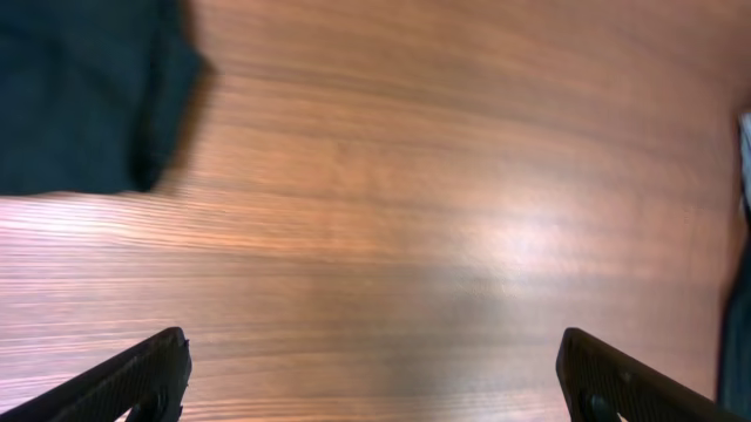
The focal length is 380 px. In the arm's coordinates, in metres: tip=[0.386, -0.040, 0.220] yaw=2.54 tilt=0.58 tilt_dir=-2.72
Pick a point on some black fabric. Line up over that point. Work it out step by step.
Black fabric: at (100, 63)
Going straight down, the gripper lands at: (284, 258)
Offset right in the picture ≈ -0.123 m
Offset up in the picture ≈ 0.134 m
Picture right, in the arm's axes = (cos(yaw), sin(yaw)) = (cos(2.54), sin(2.54)) = (-0.824, 0.566)
Picture up, in the arm's axes = (-sin(yaw), cos(yaw)) = (-0.566, -0.824)
Move = offset right × picture right + offset up × picture up = -0.123 × (-0.824, 0.566) + 0.134 × (-0.566, -0.824) = (0.026, -0.180) m
Target = tip + move = (0.386, -0.040) + (0.026, -0.180) = (0.412, -0.220) m
Distance to move = √(0.026² + (-0.180)²) = 0.182 m
Lined up already (within 0.02 m)? 0.182 ≥ 0.02, so no
